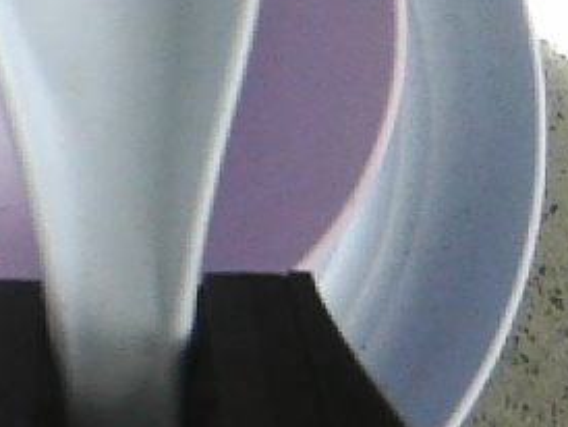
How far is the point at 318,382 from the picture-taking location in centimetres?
9.2

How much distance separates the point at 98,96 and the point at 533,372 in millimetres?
201

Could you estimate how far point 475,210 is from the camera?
252mm

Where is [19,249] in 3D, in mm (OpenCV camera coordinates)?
(-50, 7, 193)

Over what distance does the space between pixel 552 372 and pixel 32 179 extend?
0.687 ft

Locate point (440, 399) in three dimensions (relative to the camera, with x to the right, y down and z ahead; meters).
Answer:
(0.032, 0.038, 0.230)

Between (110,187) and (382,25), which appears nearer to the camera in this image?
(110,187)

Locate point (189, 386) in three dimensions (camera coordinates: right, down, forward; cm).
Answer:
(-0.9, 1.7, 10.3)

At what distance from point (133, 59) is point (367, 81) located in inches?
3.51

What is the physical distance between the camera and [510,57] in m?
0.260

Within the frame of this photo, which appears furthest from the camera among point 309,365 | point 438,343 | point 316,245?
point 438,343

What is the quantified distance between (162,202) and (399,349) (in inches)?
5.64

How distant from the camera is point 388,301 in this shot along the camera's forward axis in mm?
248

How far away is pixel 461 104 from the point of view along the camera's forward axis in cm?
26.1

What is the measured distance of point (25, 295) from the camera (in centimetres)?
10.2

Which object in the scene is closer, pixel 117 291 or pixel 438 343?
pixel 117 291

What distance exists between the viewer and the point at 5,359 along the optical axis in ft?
0.304

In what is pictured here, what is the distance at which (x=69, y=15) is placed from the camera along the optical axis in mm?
111

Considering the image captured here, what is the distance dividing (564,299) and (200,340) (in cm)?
21.0

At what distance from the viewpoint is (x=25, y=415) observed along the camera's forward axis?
8.6cm

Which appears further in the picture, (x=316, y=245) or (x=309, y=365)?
(x=316, y=245)

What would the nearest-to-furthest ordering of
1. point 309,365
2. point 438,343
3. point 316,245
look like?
point 309,365 → point 316,245 → point 438,343

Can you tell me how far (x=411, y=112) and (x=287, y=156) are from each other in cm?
7.6
